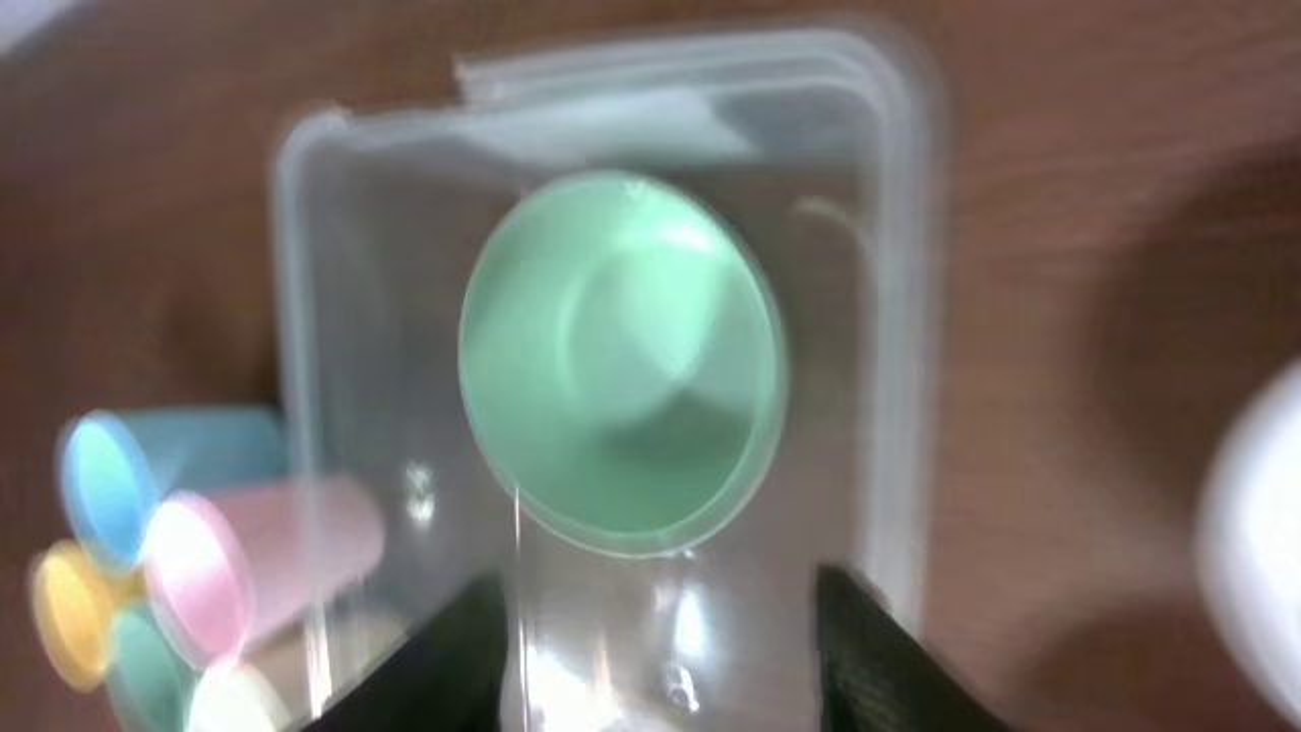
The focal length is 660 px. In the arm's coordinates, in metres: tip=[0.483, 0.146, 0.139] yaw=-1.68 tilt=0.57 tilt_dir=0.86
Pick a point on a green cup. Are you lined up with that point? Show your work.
Green cup: pixel (625, 377)
Spot straight below the gripper: (852, 422)
Offset right in the image: about -0.088 m
Offset up in the image: about 0.010 m
Image right, in the arm's axes = (cos(yaw), sin(yaw)) = (cos(-1.68), sin(-1.68)) = (-0.109, -0.994)
Image up, in the arm's axes = (-sin(yaw), cos(yaw)) = (0.994, -0.109)
Move = offset right * image right + offset up * image up = -0.088 * (-0.109, -0.994) + 0.010 * (0.994, -0.109) = (0.020, 0.086) m
Goal = tip + move = (0.483, 0.146) + (0.020, 0.086) = (0.503, 0.232) m
Length of the move = sqrt(0.020^2 + 0.086^2) = 0.088 m
Lined up (within 0.02 m)? 0.088 >= 0.02, so no
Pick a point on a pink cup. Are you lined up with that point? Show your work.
Pink cup: pixel (232, 572)
Spot straight below the gripper: (852, 422)
Offset right in the image: about -0.244 m
Offset up in the image: about -0.079 m
Image right, in the arm's axes = (cos(yaw), sin(yaw)) = (cos(-1.68), sin(-1.68)) = (-0.109, -0.994)
Image up, in the arm's axes = (-sin(yaw), cos(yaw)) = (0.994, -0.109)
Move = offset right * image right + offset up * image up = -0.244 * (-0.109, -0.994) + (-0.079) * (0.994, -0.109) = (-0.052, 0.251) m
Goal = tip + move = (0.483, 0.146) + (-0.052, 0.251) = (0.431, 0.397) m
Length of the move = sqrt((-0.052)^2 + 0.251^2) = 0.256 m
Lined up (within 0.02 m)? 0.256 >= 0.02, so no
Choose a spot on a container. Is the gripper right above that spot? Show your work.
Container: pixel (769, 118)
Spot straight below the gripper: (852, 422)
Offset right in the image: about -0.007 m
Offset up in the image: about 0.085 m
Image right, in the arm's axes = (cos(yaw), sin(yaw)) = (cos(-1.68), sin(-1.68)) = (-0.109, -0.994)
Image up, in the arm's axes = (-sin(yaw), cos(yaw)) = (0.994, -0.109)
Move = offset right * image right + offset up * image up = -0.007 * (-0.109, -0.994) + 0.085 * (0.994, -0.109) = (0.085, -0.002) m
Goal = tip + move = (0.483, 0.146) + (0.085, -0.002) = (0.568, 0.144) m
Length of the move = sqrt(0.085^2 + (-0.002)^2) = 0.085 m
Lined up (within 0.02 m)? 0.085 >= 0.02, so no
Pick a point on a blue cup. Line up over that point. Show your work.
Blue cup: pixel (133, 454)
Spot straight below the gripper: (852, 422)
Offset right in the image: about -0.320 m
Offset up in the image: about -0.036 m
Image right, in the arm's axes = (cos(yaw), sin(yaw)) = (cos(-1.68), sin(-1.68)) = (-0.109, -0.994)
Image up, in the arm's axes = (-sin(yaw), cos(yaw)) = (0.994, -0.109)
Move = offset right * image right + offset up * image up = -0.320 * (-0.109, -0.994) + (-0.036) * (0.994, -0.109) = (-0.001, 0.322) m
Goal = tip + move = (0.483, 0.146) + (-0.001, 0.322) = (0.482, 0.468) m
Length of the move = sqrt((-0.001)^2 + 0.322^2) = 0.322 m
Lined up to begin with (within 0.02 m)? 0.322 >= 0.02, so no
